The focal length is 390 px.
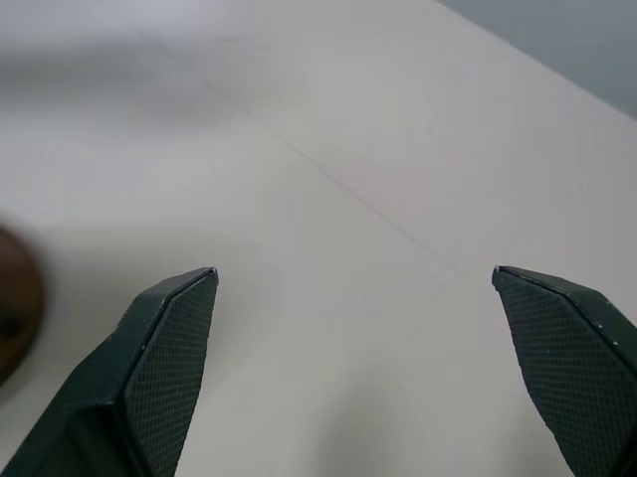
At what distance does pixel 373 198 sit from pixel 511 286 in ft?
0.58

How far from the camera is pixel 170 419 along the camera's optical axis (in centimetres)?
7.0

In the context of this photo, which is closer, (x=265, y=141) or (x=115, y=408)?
(x=115, y=408)

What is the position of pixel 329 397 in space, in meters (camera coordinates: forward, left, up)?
(0.167, -0.007, -0.067)

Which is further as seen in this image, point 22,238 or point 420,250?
point 420,250

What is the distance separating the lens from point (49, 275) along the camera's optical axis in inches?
7.27

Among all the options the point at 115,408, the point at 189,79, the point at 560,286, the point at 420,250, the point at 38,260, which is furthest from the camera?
the point at 189,79

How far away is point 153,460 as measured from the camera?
0.06 metres

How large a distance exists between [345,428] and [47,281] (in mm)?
152

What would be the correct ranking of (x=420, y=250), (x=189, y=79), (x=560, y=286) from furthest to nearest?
(x=189, y=79)
(x=420, y=250)
(x=560, y=286)

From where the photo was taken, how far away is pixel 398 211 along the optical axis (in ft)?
0.87

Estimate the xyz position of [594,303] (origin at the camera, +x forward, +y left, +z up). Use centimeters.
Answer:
(7.1, -5.2, -1.2)

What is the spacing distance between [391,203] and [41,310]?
8.11 inches

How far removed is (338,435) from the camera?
158mm

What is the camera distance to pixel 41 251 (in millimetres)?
190

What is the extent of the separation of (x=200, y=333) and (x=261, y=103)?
245 mm

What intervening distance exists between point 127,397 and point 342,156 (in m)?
0.24

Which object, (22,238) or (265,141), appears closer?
(22,238)

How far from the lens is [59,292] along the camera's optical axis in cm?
18.1

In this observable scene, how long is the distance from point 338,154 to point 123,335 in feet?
0.78

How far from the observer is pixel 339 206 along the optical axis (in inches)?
10.03

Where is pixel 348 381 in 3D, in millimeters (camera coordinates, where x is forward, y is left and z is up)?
(174, -16, -63)

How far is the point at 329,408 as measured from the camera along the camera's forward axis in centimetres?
16.4
